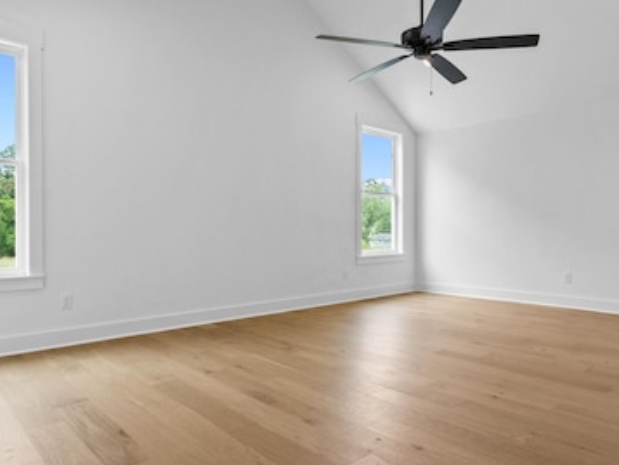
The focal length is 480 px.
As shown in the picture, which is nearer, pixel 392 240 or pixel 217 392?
pixel 217 392

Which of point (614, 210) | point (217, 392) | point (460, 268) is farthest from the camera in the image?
point (460, 268)

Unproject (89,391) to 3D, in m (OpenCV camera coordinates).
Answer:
(-1.24, 0.91, 2.89)

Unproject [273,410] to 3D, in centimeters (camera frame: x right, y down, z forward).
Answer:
(-17, 91, 249)

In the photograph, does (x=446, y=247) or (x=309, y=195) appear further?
(x=446, y=247)

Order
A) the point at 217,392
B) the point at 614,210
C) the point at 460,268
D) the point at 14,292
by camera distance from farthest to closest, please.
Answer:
the point at 460,268, the point at 614,210, the point at 14,292, the point at 217,392

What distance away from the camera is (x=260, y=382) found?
295 cm

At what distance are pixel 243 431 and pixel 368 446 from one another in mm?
593

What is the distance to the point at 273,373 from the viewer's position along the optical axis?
10.2 ft

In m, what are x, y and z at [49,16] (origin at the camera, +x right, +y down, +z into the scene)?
(-1.98, -1.67, 3.92)

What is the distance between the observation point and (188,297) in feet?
15.2

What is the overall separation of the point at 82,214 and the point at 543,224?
489 centimetres

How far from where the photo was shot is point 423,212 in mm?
6864

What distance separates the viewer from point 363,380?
292cm

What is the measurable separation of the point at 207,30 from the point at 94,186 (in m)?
1.88

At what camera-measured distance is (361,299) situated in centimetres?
610

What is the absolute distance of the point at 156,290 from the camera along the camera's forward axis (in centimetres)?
446

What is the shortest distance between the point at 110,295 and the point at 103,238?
0.48 metres

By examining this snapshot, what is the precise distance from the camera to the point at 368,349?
3.65m

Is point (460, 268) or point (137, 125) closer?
point (137, 125)

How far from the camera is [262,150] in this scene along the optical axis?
518cm

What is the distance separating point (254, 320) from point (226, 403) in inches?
89.7

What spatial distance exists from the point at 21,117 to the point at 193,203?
148 centimetres
